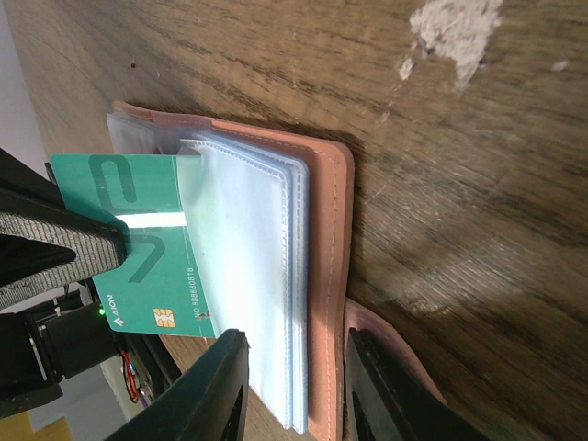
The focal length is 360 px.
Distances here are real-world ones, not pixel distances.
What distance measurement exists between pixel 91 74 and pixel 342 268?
0.210 meters

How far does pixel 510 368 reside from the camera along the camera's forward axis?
0.067m

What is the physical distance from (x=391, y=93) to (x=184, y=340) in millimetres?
217

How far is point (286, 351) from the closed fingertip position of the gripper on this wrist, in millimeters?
13

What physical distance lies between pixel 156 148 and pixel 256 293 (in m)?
0.066

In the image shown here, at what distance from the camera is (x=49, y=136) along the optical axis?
1.368 ft

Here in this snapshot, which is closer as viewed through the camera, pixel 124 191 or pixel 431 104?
pixel 431 104

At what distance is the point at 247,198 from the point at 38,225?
0.077 m

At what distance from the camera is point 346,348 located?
9.5cm

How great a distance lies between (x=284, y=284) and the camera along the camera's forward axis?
0.320 feet

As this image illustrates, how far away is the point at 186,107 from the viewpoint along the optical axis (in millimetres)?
134

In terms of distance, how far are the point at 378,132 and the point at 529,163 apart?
2.8 cm

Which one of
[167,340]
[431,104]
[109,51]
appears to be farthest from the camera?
[167,340]

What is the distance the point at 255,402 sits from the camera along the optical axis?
6.77 inches

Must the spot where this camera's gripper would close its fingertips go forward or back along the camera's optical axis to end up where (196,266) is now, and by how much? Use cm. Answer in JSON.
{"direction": "forward", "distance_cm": 4.3}

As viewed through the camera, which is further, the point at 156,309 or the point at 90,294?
the point at 90,294

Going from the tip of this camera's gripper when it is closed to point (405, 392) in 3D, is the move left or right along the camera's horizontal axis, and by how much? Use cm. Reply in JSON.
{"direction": "right", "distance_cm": 1.8}

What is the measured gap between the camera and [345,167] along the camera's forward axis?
78 millimetres

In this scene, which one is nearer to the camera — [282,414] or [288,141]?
[288,141]

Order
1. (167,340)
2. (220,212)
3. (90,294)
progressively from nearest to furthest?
(220,212), (167,340), (90,294)

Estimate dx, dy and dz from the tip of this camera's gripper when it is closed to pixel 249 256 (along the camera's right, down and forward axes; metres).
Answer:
(-0.015, -0.023, 0.014)

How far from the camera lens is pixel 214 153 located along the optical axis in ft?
0.355

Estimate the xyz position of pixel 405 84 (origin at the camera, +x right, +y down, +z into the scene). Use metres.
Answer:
(0.021, -0.025, 0.066)

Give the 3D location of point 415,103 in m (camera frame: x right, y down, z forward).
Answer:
(0.023, -0.021, 0.065)

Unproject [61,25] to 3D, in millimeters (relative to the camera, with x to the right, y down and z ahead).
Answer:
(-152, -128, 233)

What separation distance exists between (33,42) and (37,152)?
0.265 m

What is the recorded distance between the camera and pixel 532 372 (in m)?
0.064
